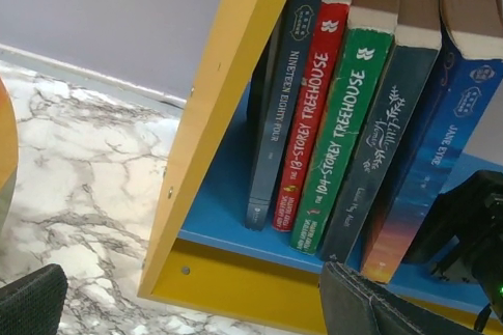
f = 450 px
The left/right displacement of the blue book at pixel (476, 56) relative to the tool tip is 13.9 cm to the right.
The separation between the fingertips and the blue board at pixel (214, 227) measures 21.3 cm.
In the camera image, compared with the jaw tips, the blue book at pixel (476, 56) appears higher.
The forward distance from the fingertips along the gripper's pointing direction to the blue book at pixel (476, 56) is 12.0 cm.
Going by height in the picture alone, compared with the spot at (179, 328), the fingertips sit higher.
